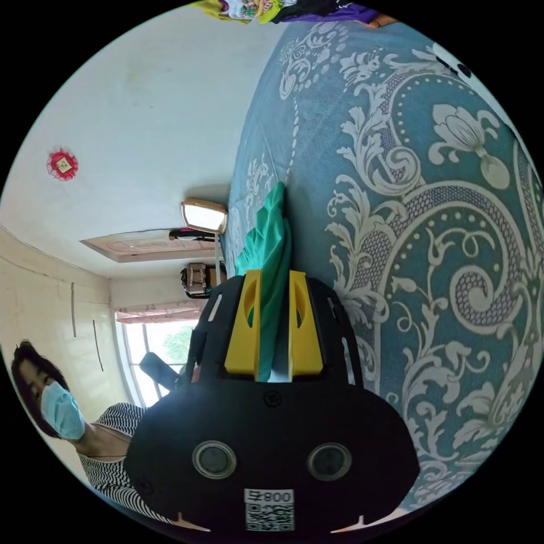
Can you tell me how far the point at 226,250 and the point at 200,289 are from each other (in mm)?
2116

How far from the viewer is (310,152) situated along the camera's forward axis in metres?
0.213

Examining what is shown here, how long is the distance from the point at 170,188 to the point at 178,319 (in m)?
3.835

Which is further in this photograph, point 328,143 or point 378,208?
point 328,143

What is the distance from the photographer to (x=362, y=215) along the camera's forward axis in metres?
0.146

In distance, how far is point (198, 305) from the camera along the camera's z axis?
13.498 feet

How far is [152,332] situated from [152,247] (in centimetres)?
293.0

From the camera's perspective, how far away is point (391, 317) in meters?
0.122

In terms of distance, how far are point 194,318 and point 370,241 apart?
463.6 cm

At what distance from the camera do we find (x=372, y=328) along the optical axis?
0.469ft

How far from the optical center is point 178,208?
1397 millimetres

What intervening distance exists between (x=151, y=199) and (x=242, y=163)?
108.9 cm

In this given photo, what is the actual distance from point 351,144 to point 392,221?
108 mm

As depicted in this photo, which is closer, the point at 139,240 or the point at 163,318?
the point at 139,240

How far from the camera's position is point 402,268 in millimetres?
110

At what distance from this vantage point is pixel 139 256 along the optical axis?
103.28 inches

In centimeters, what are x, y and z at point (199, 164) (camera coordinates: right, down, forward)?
(-54.5, -81.1, 90.6)

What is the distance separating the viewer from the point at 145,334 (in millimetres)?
3675

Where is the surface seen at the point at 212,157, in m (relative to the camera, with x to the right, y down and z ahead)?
(-0.427, -0.823, 0.870)

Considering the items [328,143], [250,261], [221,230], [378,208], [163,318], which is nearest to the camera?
[378,208]

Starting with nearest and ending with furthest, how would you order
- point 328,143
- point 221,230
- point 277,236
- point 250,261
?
point 328,143, point 277,236, point 250,261, point 221,230

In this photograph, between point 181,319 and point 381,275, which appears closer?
point 381,275

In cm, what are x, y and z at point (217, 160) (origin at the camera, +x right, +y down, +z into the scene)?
(-40.1, -82.3, 90.9)
